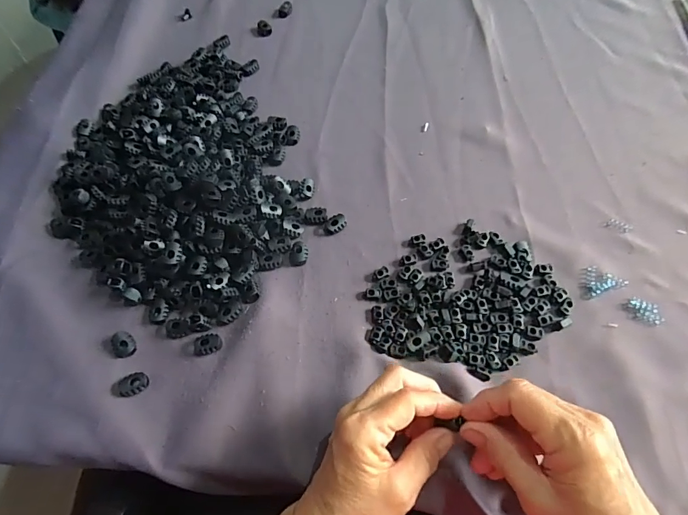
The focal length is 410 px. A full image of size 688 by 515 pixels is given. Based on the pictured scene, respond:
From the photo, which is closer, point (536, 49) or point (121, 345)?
point (121, 345)

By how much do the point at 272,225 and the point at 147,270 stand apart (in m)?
0.121

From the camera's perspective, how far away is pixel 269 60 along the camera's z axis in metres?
0.519

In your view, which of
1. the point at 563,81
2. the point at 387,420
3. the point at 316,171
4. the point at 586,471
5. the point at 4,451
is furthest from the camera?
the point at 563,81

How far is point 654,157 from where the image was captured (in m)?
0.435

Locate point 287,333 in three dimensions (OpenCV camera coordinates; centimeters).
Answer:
(-4.8, 6.5, 34.5)

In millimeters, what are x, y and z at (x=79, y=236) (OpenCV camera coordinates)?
(-257, -20, 384)

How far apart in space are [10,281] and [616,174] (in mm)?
601

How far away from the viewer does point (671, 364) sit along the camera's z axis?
335 mm

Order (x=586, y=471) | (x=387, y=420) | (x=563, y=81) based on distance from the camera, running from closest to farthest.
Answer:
(x=586, y=471), (x=387, y=420), (x=563, y=81)

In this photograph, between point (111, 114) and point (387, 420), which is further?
point (111, 114)

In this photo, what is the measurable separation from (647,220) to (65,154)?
1.984 feet

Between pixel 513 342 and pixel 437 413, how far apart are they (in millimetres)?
119

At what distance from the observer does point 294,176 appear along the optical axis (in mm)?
427

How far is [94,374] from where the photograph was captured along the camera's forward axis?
33.2 centimetres

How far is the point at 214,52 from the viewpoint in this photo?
51.2 cm

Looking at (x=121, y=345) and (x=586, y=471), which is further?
(x=121, y=345)

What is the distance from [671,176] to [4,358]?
651 mm

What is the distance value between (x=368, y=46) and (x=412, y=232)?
0.281 meters

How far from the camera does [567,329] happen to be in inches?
13.80

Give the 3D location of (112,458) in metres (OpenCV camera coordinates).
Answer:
(-0.180, 0.156, 0.308)

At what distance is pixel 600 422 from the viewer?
9.03 inches

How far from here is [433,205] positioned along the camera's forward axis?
16.11 inches
